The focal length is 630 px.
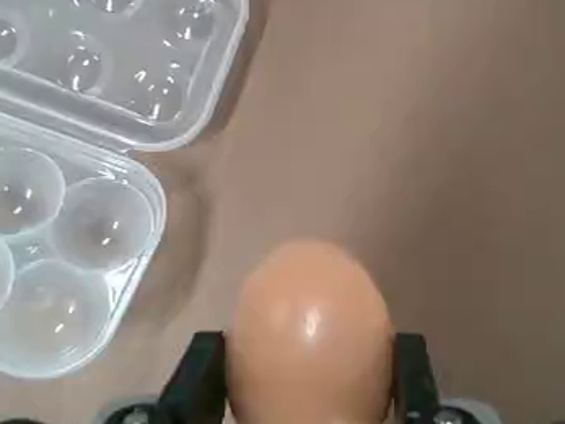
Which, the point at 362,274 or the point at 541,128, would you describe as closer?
the point at 362,274

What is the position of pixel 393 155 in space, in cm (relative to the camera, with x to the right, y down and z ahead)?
(6.2, -3.1, 34.5)

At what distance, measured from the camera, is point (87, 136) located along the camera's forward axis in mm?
346

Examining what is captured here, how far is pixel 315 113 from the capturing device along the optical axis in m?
0.347

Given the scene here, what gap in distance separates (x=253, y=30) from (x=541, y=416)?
264 millimetres

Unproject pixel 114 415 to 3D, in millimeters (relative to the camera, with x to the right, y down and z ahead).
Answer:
(-28, 34, 114)

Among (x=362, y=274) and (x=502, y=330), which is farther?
(x=502, y=330)

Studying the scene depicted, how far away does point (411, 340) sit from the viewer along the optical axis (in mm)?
143

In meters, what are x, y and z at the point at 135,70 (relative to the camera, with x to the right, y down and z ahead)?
(-0.079, -0.077, 0.348)

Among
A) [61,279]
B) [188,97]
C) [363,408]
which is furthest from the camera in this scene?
[188,97]

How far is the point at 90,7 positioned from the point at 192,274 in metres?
0.157

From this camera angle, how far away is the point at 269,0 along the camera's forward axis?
0.349 meters

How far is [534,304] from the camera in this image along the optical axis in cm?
34.0

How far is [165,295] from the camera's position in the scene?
13.69 inches

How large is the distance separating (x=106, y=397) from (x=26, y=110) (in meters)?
0.157

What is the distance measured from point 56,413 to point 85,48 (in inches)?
7.61

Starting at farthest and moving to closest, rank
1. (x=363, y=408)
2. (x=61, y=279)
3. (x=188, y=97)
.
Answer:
(x=188, y=97)
(x=61, y=279)
(x=363, y=408)

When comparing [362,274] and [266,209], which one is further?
[266,209]

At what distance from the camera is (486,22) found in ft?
1.130

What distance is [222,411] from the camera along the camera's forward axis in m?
0.149

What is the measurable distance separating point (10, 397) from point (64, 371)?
0.257ft

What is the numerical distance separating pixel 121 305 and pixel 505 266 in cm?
20.1

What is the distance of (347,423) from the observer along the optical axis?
0.150 metres
